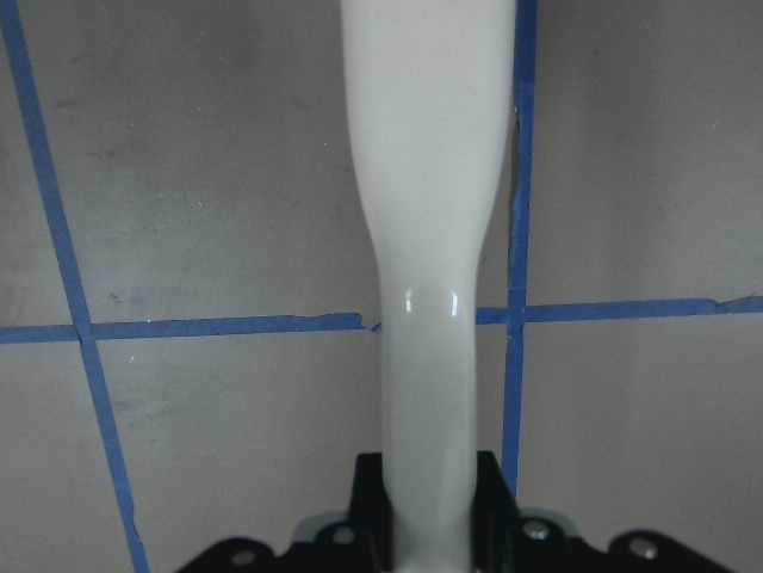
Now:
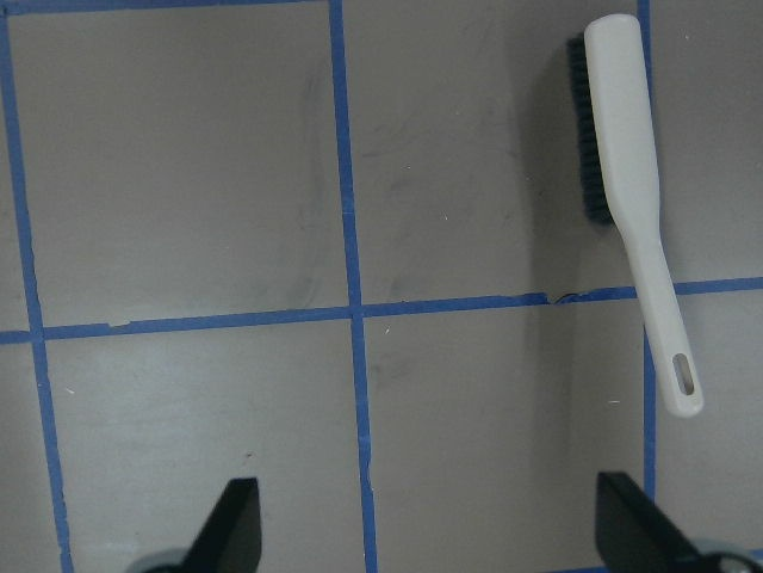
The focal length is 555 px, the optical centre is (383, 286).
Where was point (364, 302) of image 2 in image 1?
[93, 320]
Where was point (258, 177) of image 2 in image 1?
out of view
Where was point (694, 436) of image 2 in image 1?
[568, 500]
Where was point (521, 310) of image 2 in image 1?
[321, 337]
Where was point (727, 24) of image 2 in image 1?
out of view
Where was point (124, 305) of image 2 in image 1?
out of view
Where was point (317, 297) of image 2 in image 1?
[27, 311]
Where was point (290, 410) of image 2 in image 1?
[19, 448]
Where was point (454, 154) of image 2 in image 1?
[203, 103]
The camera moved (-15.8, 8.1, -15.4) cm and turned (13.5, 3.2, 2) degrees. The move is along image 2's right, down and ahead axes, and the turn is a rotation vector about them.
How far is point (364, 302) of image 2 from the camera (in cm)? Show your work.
Match in image 1: (93, 320)
Lens distortion: small
With the camera's turn undone = (93, 320) rotated by (-13.5, -3.2, -2) degrees = (41, 471)
Parallax in x = 41 - 364 = -323 px
Pixels from centre = 41 - 383 = -342 px
Depth = (focal length * move right - pixels from centre * move ahead) / parallax = (555 * (-15.8) - (-342) * (-15.4)) / (-323) = (-8769 - 5266.8) / (-323) = -14035.8 / (-323) = 43.5 cm
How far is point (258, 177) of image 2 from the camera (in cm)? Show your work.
Match in image 1: out of view, so can't triangulate
Estimated depth ≈ 42.1 cm
